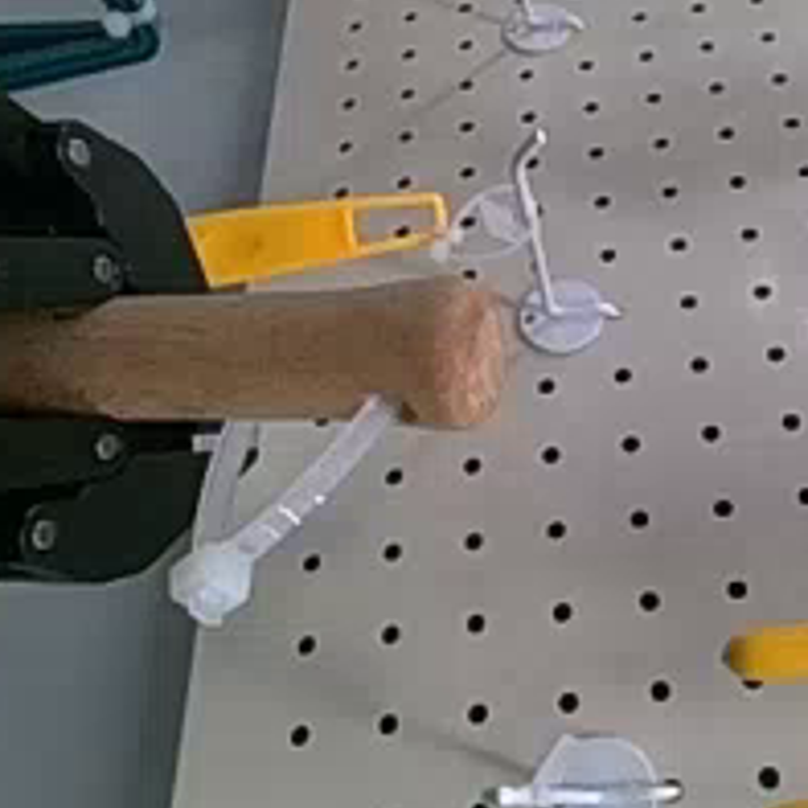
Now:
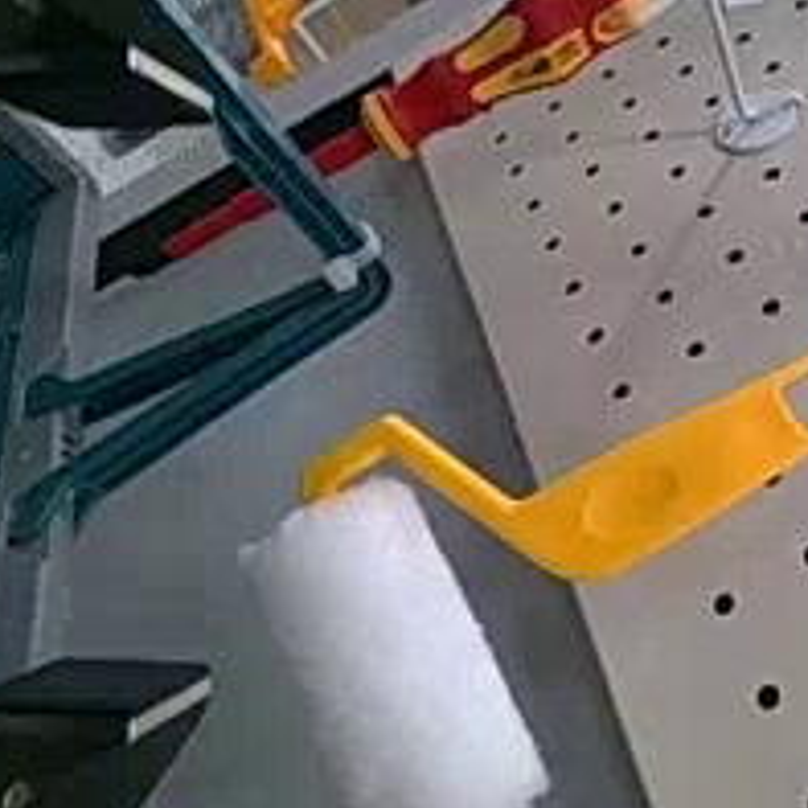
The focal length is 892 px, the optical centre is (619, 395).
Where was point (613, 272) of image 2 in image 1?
[381, 104]
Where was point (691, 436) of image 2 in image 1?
[282, 219]
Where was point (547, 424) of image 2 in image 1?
[279, 197]
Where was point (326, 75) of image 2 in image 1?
out of view
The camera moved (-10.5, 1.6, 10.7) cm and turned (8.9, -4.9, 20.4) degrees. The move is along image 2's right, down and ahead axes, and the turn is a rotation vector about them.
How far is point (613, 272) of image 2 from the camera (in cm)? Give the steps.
Match in image 1: (381, 104)
Lens distortion: small
Without the rotation = (381, 104) rotated by (-8.9, 4.9, -20.4) degrees = (408, 335)
Parallax in x = 408 - 613 = -205 px
Pixels from centre = 408 - 619 = -211 px
Depth = (focal length × move right - pixels from centre × move ahead) / parallax = (892 × (-10.5) - (-211) × 10.7) / (-205) = (-9366 - (-2257.7)) / (-205) = -7108.3 / (-205) = 34.7 cm
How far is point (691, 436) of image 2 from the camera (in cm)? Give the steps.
Match in image 1: (282, 219)
Lens distortion: small
Without the rotation = (282, 219) rotated by (-8.9, 4.9, -20.4) degrees = (353, 470)
Parallax in x = 353 - 691 = -338 px
Pixels from centre = 353 - 619 = -266 px
Depth = (focal length × move right - pixels from centre × move ahead) / parallax = (892 × (-10.5) - (-266) × 10.7) / (-338) = (-9366 - (-2846.2)) / (-338) = -6519.8 / (-338) = 19.3 cm
